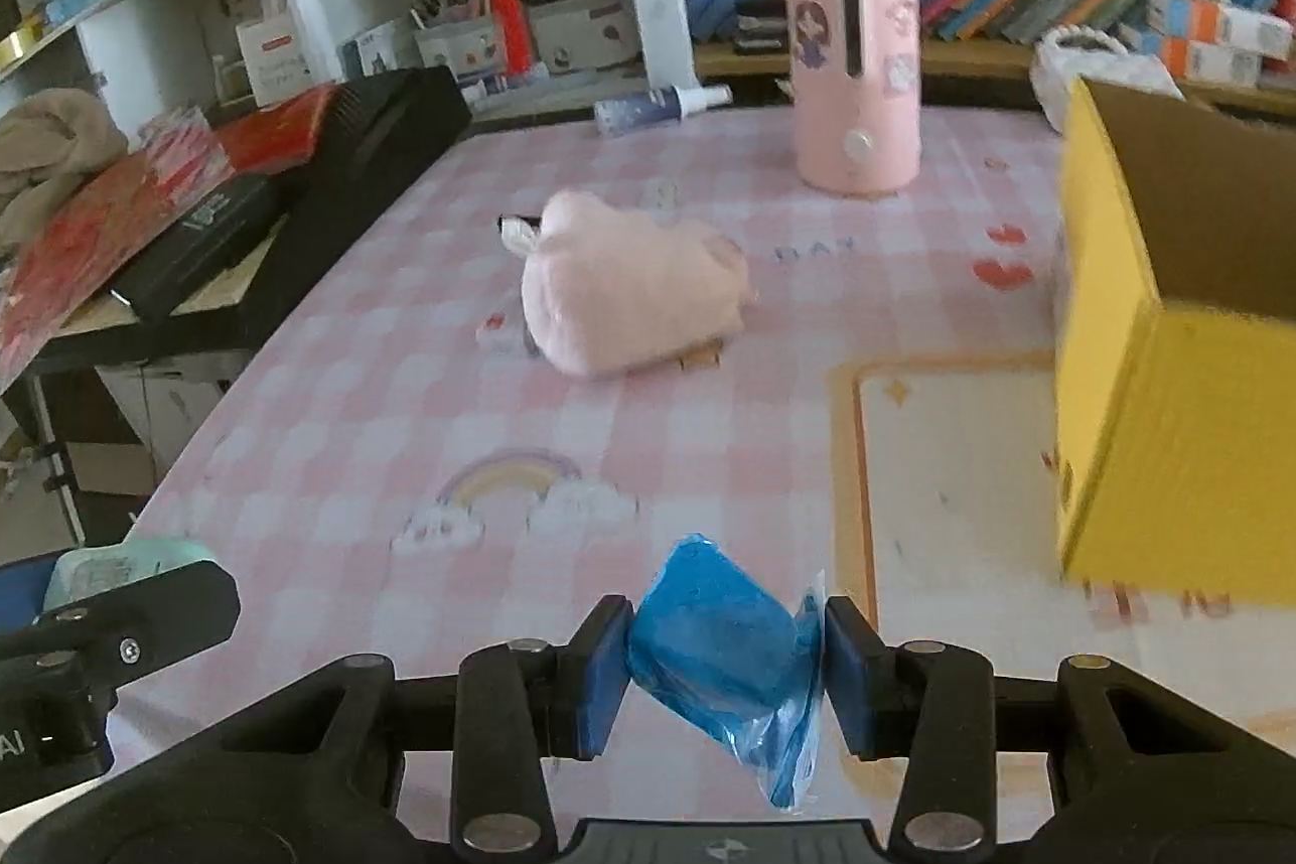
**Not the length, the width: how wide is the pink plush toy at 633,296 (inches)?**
2.9 inches

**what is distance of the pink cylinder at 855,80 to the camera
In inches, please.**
16.4 inches

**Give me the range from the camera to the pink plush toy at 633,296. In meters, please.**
0.319 meters

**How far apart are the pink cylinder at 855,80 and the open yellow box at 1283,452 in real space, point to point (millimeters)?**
338 millimeters

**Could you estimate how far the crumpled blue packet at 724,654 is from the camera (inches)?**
4.9 inches

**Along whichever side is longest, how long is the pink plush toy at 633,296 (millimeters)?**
105 millimeters

